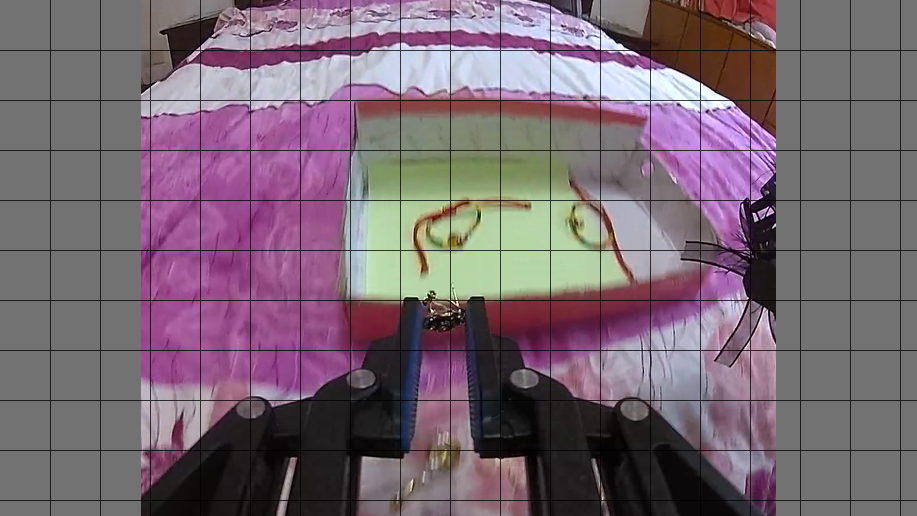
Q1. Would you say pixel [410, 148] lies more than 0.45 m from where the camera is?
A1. no

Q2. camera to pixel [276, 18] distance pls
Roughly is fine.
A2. 0.90 m

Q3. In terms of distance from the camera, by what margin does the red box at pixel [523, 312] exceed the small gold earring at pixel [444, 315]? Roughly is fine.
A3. 0.07 m

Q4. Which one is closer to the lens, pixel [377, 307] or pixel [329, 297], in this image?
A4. pixel [377, 307]

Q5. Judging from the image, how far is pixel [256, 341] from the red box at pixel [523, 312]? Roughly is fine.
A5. 0.16 m

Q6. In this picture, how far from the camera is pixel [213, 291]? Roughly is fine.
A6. 0.22 m

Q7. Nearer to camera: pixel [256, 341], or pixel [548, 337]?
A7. pixel [256, 341]

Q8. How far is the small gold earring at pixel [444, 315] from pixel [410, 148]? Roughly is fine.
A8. 0.21 m

